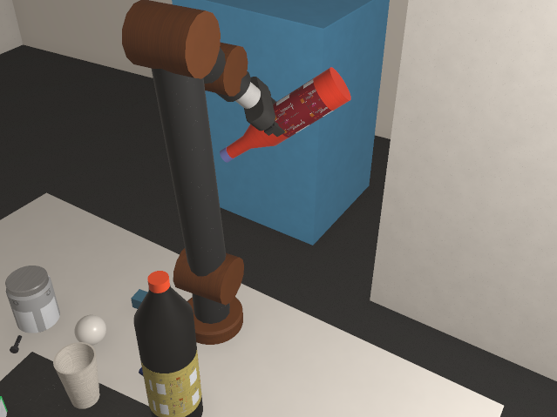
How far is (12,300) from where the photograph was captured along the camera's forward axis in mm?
1162

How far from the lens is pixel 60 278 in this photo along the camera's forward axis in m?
1.340

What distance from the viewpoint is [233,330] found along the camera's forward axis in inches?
46.86

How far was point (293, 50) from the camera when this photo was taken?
2262 mm

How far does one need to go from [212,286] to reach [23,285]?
0.357 m

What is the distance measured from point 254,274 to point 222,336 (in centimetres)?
140.8

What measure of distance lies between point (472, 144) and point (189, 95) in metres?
1.227

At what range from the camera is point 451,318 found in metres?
2.270

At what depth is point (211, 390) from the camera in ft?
3.637

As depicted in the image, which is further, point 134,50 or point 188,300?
point 188,300

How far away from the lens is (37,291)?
3.815 ft

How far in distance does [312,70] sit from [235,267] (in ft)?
4.260

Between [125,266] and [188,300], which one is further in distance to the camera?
[125,266]

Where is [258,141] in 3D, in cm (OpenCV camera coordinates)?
(-4.1, -13.9, 126.7)

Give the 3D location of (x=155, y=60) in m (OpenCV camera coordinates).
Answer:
(-0.164, -0.198, 0.822)

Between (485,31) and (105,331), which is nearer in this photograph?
(105,331)

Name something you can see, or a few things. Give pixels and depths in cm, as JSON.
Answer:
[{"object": "bottle", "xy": [295, 112], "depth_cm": 121.5}, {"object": "ball", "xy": [90, 329], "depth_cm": 115.8}, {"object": "cup", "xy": [80, 381], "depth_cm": 102.8}, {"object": "jar", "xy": [32, 299], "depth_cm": 116.0}]

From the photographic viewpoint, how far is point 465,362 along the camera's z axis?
2218 millimetres
